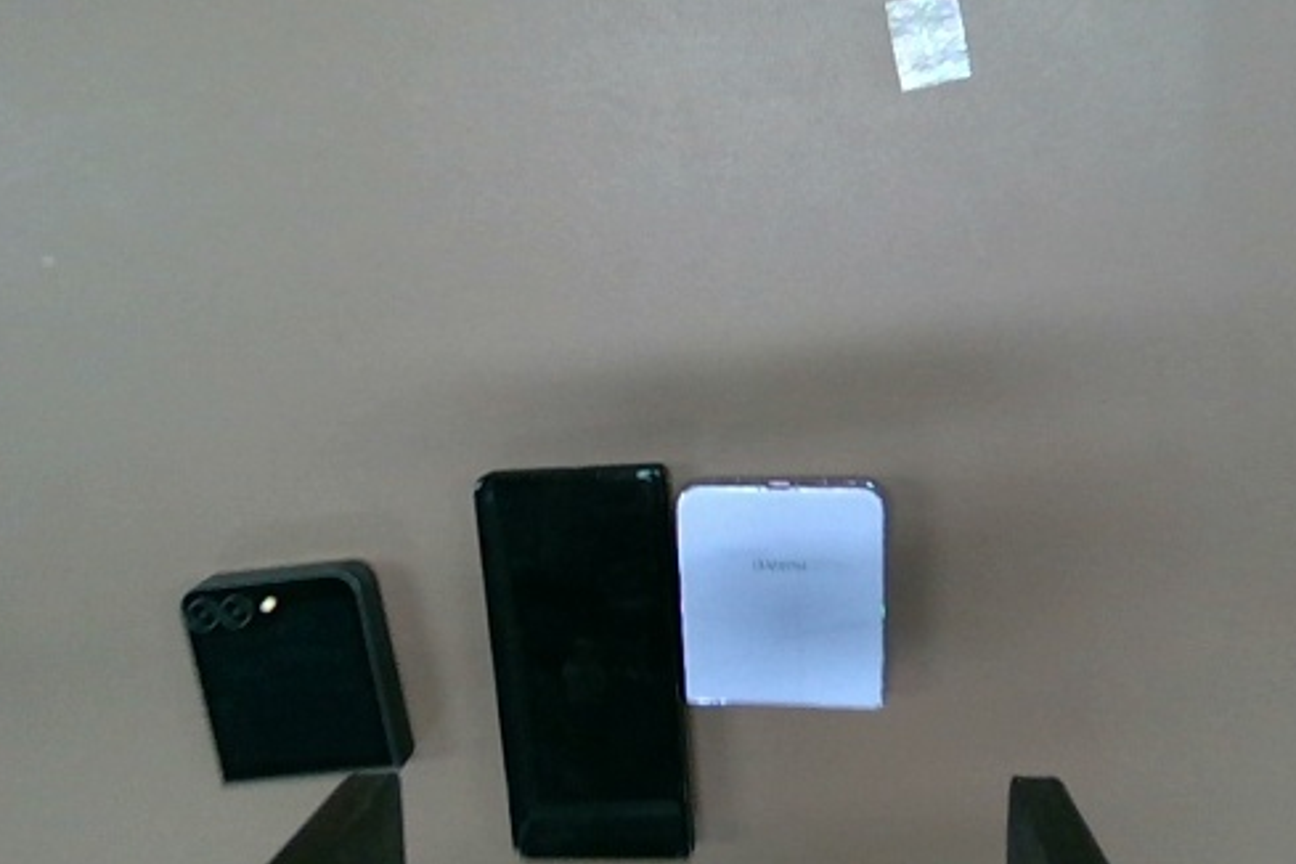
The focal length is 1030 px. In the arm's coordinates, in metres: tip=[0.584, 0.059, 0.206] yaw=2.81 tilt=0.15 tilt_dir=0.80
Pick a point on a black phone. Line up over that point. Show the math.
Black phone: at (579, 539)
Where the gripper would land: (780, 449)
Gap right in the image ≈ -0.074 m
Gap up in the image ≈ -0.031 m
Image right, in the arm's axes = (cos(yaw), sin(yaw)) = (cos(2.81), sin(2.81)) = (-0.946, 0.326)
Image up, in the arm's axes = (-sin(yaw), cos(yaw)) = (-0.326, -0.946)
Move = gap right · image right + gap up · image up = -0.074 · (-0.946, 0.326) + (-0.031) · (-0.326, -0.946) = (0.080, 0.005) m
Target = tip + move = (0.584, 0.059) + (0.080, 0.005) = (0.664, 0.064) m
Length of the move = √(0.080² + 0.005²) = 0.080 m
Lined up already (within 0.02 m)? 0.080 ≥ 0.02, so no
